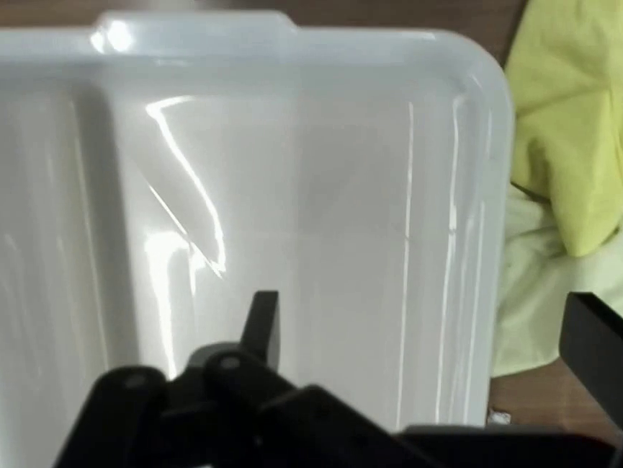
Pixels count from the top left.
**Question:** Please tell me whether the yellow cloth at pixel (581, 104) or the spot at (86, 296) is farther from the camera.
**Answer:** The yellow cloth at pixel (581, 104).

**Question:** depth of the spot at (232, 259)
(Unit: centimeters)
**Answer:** About 34.2 cm.

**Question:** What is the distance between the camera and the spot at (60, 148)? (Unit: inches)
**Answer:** About 12.6 in.

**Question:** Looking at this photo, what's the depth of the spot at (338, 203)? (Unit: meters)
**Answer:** About 0.326 m.

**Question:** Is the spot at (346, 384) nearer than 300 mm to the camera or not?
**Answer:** No.

